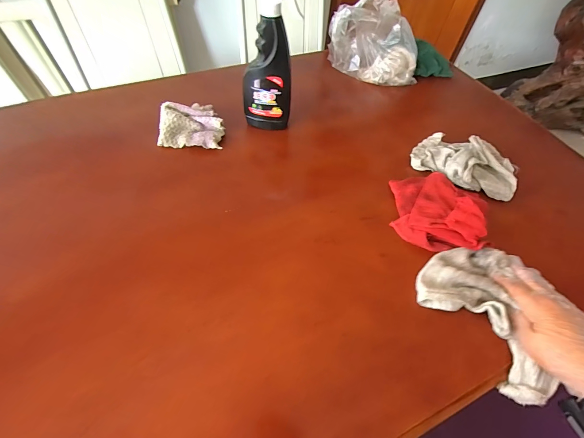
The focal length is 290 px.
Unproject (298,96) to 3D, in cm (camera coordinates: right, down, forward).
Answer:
(1.7, -29.5, 69.9)

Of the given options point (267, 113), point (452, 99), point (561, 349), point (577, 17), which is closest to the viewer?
point (561, 349)

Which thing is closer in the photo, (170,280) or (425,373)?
(425,373)

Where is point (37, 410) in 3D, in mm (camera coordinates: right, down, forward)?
(-267, 201, 304)

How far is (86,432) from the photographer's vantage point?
296 millimetres

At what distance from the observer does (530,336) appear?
0.332 m

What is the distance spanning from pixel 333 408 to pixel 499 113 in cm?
69.7

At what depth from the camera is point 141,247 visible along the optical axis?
1.259 feet

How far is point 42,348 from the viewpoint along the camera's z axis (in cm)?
34.2

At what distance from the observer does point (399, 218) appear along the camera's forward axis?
0.463 meters

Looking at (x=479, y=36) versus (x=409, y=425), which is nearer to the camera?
(x=409, y=425)

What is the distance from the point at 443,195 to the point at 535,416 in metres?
0.519

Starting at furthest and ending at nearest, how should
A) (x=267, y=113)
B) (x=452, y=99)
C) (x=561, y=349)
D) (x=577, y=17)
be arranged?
(x=577, y=17), (x=452, y=99), (x=267, y=113), (x=561, y=349)

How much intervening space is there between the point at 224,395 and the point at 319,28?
4.205ft

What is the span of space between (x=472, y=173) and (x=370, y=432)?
422 millimetres

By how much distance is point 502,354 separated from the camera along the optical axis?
362 mm

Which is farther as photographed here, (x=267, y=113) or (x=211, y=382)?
(x=267, y=113)

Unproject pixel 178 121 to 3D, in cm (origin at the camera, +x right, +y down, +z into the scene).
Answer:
(-21.7, -18.7, 55.2)

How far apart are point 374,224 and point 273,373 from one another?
263mm

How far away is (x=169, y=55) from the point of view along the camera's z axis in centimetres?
105.7

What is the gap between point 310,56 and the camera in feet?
2.241

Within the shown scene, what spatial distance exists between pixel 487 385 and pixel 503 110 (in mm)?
612

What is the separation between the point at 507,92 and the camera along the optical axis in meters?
1.768
